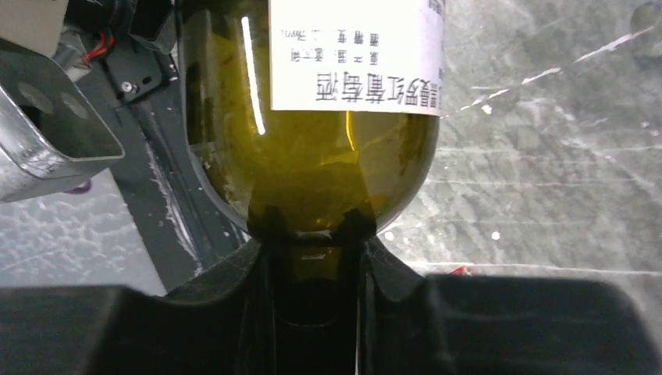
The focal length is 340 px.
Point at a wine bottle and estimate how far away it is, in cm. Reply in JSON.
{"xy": [313, 83], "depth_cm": 8.6}
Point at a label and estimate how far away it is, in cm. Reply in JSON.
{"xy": [357, 48], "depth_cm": 8.6}
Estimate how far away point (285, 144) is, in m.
0.09
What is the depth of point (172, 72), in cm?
33.6
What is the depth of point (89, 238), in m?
0.38
